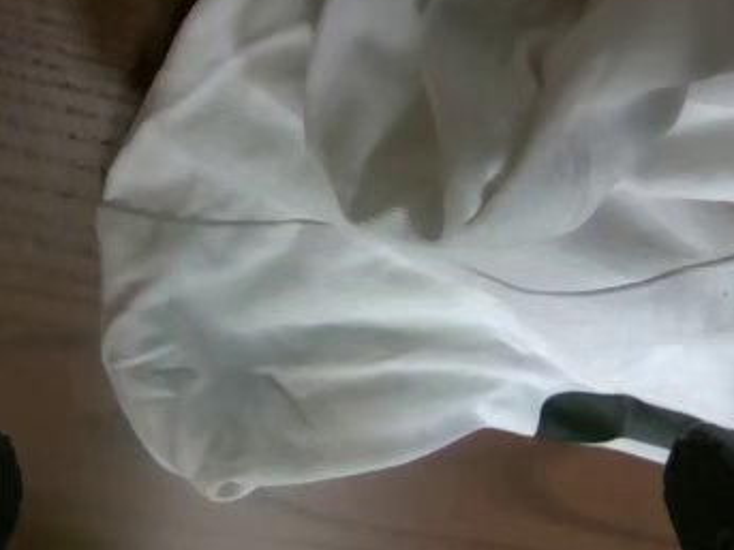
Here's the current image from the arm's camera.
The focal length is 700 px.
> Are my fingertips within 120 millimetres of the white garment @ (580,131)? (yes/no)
yes
